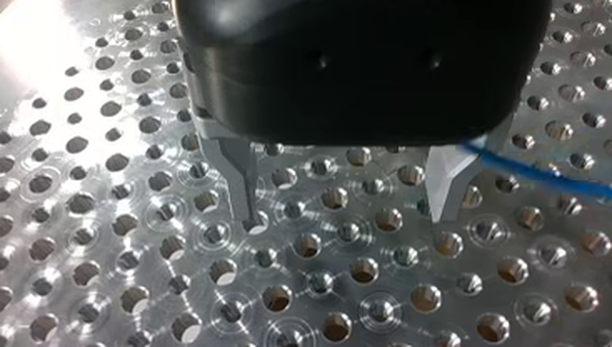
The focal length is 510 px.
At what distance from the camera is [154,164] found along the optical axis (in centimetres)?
18.9

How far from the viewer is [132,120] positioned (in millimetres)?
202

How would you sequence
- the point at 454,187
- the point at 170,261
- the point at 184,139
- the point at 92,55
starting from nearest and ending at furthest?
the point at 454,187, the point at 170,261, the point at 184,139, the point at 92,55

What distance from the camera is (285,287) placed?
0.158 meters

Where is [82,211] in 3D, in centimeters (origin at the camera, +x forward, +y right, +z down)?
(18.0, -7.9, 1.3)

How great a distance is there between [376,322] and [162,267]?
0.232 feet

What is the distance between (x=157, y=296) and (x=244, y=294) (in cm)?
2.8

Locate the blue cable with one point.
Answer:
[569,184]

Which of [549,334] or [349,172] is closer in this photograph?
[549,334]

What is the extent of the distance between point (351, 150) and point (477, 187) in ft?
0.151

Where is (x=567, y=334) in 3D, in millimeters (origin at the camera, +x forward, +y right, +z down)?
(143, 74, 46)

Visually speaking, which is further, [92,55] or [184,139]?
[92,55]

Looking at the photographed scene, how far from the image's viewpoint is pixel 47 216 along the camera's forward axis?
0.180 m

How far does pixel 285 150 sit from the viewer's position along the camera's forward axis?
187 mm

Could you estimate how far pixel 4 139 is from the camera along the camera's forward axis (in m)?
0.202

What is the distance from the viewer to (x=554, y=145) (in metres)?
0.180

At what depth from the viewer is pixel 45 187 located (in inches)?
7.37

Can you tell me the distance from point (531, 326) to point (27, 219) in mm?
169
